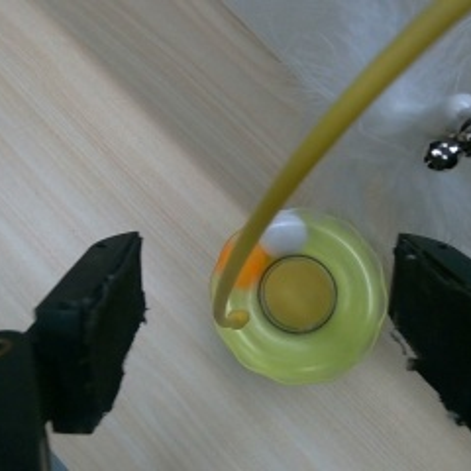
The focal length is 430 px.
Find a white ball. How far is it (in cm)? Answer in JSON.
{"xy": [281, 240], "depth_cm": 20.3}
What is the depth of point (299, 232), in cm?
20.2
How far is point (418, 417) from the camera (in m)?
0.246
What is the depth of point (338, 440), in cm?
24.7
